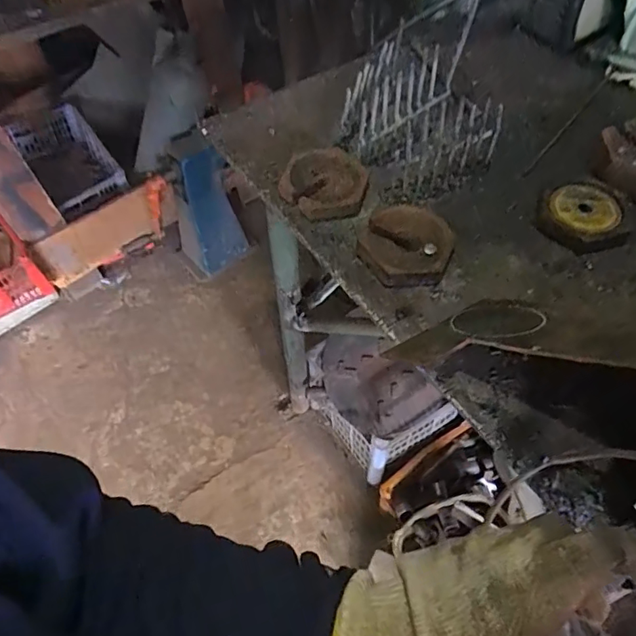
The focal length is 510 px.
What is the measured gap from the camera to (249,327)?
5.420 ft

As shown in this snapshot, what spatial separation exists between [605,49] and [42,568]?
97.7 cm

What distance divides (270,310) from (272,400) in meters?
0.317

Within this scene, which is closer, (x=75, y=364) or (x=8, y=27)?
(x=8, y=27)

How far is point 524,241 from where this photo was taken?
608 millimetres

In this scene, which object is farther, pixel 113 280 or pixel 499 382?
pixel 113 280

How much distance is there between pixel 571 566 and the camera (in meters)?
0.234

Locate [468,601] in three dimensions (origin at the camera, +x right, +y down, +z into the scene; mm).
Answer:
(74, 140, 248)

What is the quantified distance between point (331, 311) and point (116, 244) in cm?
97.8

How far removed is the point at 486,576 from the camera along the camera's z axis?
25.2 cm

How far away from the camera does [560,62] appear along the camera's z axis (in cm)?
80.2

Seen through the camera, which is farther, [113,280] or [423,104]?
[113,280]

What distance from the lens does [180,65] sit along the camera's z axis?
1.538 m

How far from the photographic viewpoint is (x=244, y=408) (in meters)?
1.469

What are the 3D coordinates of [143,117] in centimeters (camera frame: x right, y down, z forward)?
(-68.2, -78.3, 204.0)

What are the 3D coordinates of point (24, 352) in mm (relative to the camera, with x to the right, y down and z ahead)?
(-895, 107, 1586)

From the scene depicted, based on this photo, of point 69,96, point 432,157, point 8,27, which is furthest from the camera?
point 69,96

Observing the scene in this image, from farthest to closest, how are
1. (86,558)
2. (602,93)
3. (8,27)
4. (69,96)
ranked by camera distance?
(69,96) > (8,27) > (602,93) > (86,558)

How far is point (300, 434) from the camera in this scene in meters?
1.402

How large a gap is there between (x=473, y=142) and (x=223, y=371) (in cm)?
108.4

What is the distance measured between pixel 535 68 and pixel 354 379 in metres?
0.752

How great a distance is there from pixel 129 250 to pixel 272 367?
636 millimetres

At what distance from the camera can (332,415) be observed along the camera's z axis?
1244 millimetres
